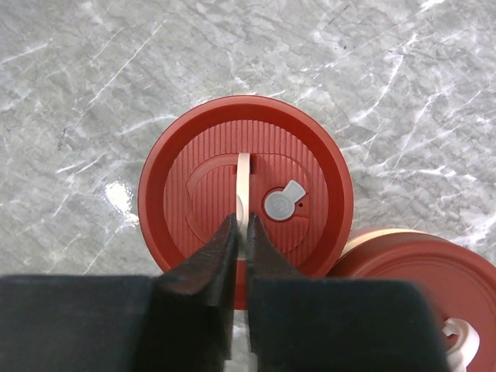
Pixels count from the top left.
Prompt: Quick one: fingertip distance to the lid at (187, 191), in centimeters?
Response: I'd put it at 3.9cm.

